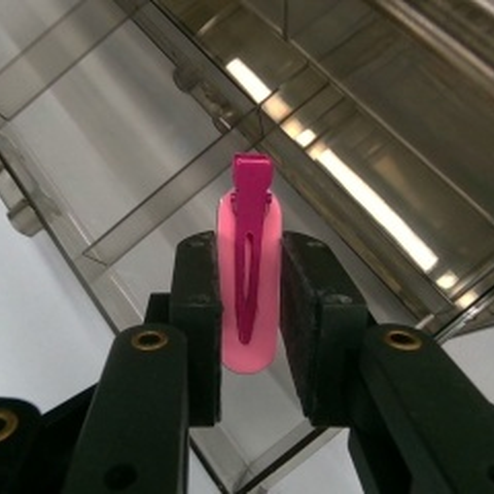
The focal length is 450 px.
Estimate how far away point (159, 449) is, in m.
0.052
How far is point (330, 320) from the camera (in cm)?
7.4
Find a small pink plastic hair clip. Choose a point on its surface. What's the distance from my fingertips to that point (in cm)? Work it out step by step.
Where the fingertips would meet: at (248, 272), depth: about 11.2 cm
Small pink plastic hair clip: at (248, 210), depth: about 9.8 cm
Forward = object depth - fingertip depth = 9.8 - 11.2 = -1.4 cm
Right of the fingertips: about -0.1 cm
Down from the fingertips: about -1.4 cm
Straight-line distance = sqrt(forward^2 + right^2 + down^2) = sqrt((-1.4)^2 + (-0.1)^2 + (-1.4)^2) = 2.0 cm
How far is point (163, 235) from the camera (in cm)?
17.5
